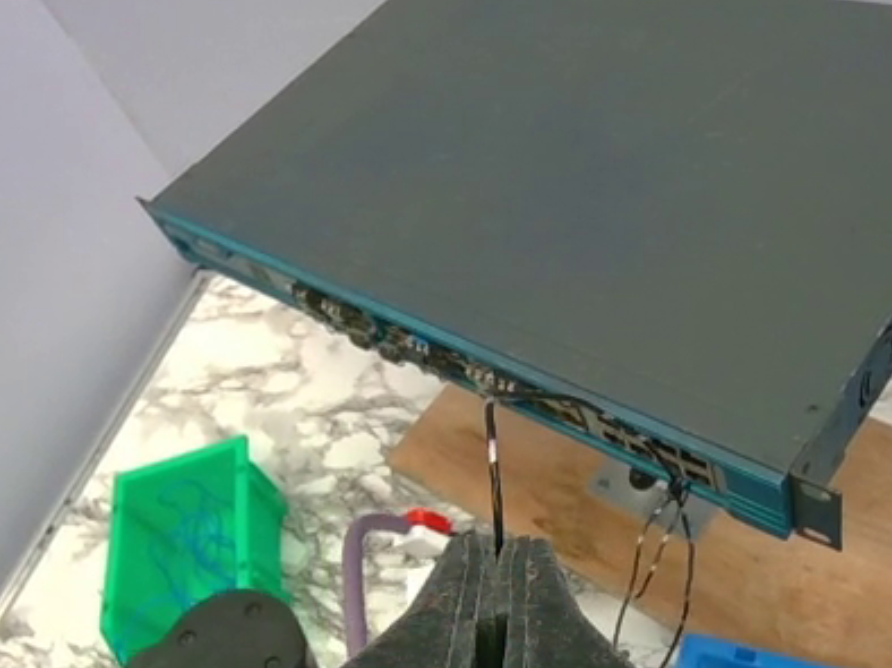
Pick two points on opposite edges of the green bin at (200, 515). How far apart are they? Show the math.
True span ~ 14.8 cm
Edge pixels: (108, 574), (287, 503)
Apparent span = sqrt((287 - 108)**2 + (574 - 503)**2) = 193 px
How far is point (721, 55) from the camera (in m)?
0.478
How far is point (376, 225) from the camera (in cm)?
47.6
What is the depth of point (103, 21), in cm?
81.8
